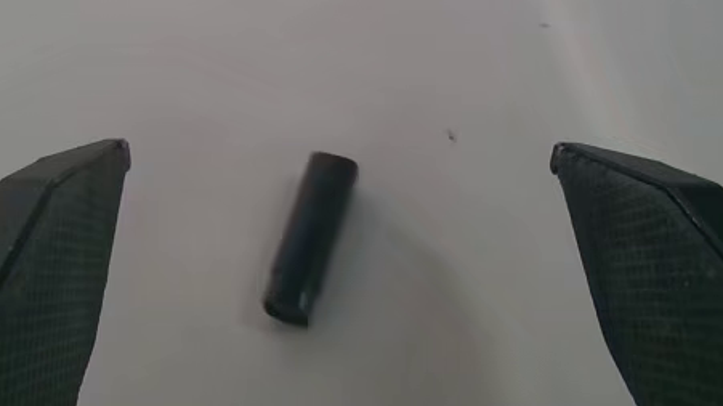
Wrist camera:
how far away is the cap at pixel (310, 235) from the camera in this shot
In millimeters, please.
about 116 millimeters
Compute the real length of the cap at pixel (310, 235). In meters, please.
about 0.033 meters
